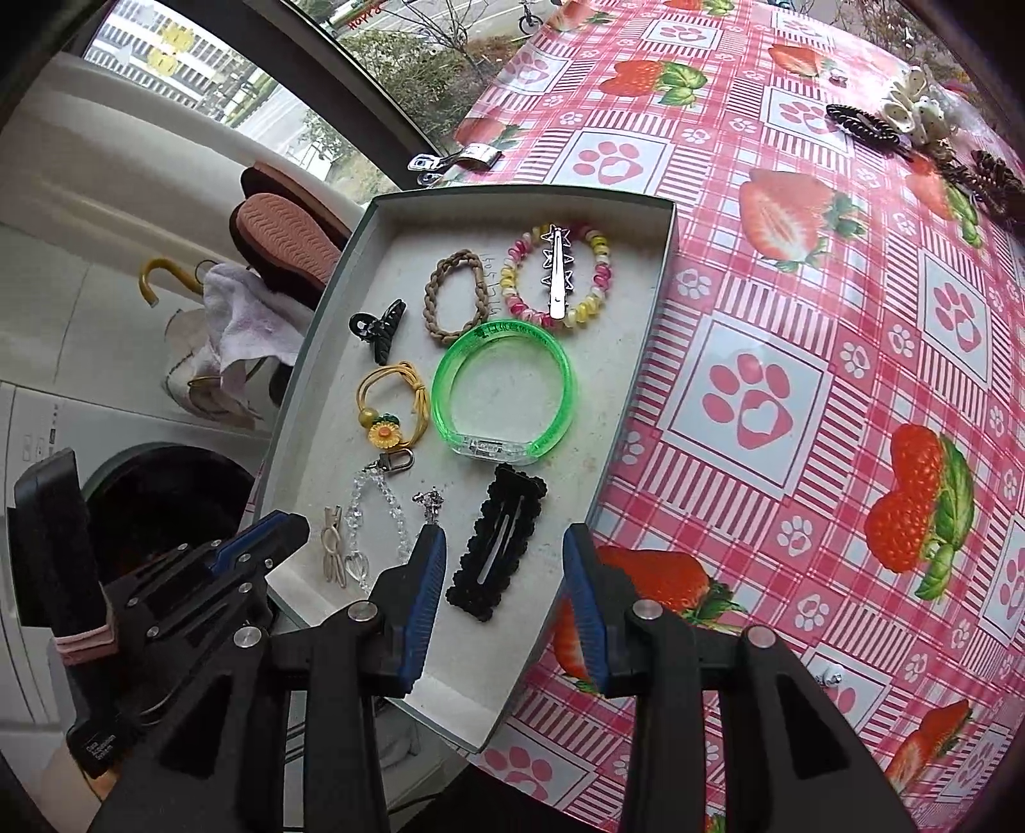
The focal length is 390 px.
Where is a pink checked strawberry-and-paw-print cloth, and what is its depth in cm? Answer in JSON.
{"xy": [838, 473], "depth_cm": 13.7}
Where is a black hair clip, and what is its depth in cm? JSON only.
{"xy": [510, 510], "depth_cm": 19.2}
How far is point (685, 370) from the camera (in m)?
0.177
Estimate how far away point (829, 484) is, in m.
0.138
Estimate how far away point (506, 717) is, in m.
0.169
